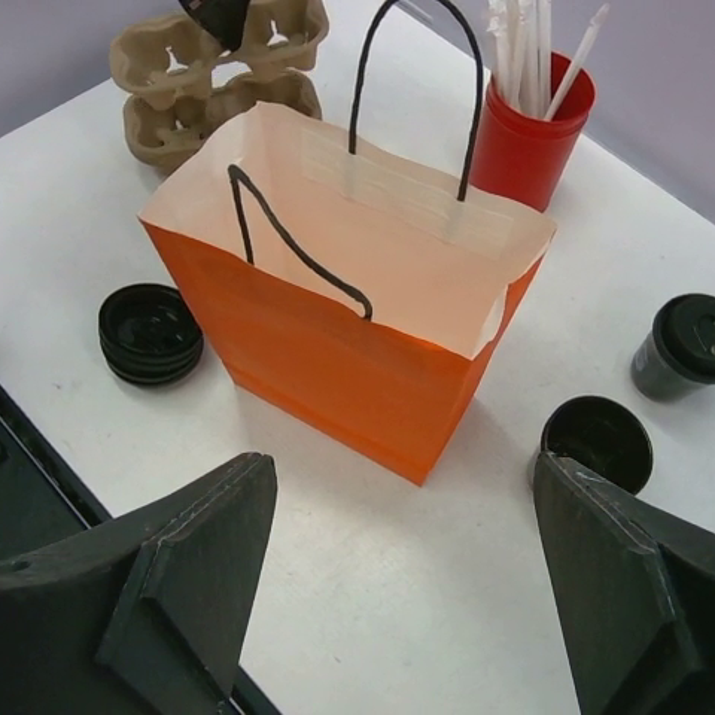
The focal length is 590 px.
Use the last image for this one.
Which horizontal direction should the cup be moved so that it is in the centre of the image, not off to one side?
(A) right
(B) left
B
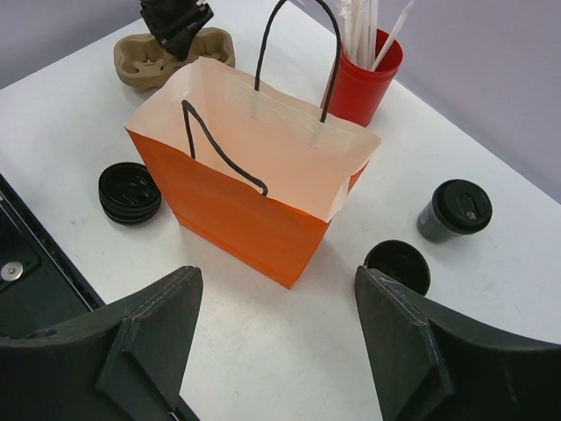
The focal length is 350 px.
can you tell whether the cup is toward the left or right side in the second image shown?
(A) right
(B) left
A
